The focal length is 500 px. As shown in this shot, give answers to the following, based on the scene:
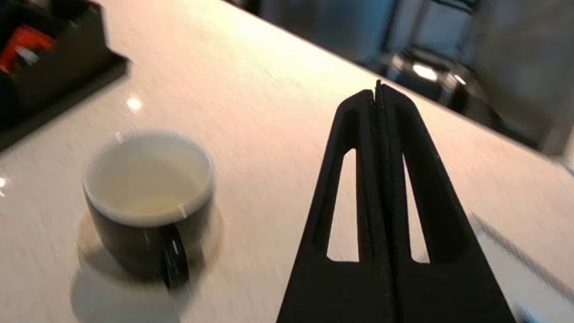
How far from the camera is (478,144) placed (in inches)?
22.34

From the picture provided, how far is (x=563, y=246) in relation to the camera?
18.38 inches

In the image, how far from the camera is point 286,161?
52.5cm

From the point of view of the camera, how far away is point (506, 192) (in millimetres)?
513

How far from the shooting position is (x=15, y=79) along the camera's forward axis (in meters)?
0.481

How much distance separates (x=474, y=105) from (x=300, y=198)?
124.1 cm

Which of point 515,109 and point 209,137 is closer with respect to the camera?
point 209,137

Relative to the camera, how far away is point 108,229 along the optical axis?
1.164 ft

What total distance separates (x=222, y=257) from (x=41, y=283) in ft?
0.450

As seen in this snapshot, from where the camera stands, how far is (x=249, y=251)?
1.451 feet

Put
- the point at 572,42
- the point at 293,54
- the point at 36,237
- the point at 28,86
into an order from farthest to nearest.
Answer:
the point at 572,42 > the point at 293,54 > the point at 28,86 > the point at 36,237

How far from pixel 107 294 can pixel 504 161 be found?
1.390 feet

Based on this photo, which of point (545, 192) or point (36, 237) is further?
point (545, 192)

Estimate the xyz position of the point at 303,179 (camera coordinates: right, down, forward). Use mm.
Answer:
(18, 17, 510)

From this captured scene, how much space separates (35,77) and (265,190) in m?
0.247

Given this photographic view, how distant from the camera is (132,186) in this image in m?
0.402

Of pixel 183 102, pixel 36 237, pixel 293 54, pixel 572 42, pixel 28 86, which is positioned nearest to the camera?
pixel 36 237

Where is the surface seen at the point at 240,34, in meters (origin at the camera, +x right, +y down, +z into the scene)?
(-0.064, -0.177, 0.687)

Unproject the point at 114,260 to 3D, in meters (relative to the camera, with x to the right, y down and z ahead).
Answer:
(-0.139, 0.080, 0.425)

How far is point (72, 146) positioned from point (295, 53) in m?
0.301

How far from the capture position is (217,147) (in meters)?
0.528

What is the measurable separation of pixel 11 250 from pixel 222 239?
0.545ft

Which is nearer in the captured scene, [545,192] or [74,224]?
[74,224]
